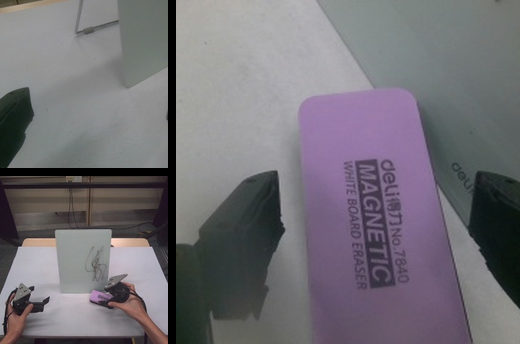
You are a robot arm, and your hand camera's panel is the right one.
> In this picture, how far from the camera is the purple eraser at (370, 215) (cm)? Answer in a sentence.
Measured from the camera, the purple eraser at (370, 215) is 11.1 centimetres away.
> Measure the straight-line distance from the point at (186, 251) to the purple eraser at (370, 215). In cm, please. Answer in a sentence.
The actual distance between the point at (186, 251) and the purple eraser at (370, 215) is close to 6.3 centimetres.
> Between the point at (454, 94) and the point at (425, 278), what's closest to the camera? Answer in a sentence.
Comparing the point at (454, 94) and the point at (425, 278), the smaller distance from the camera belongs to the point at (425, 278).
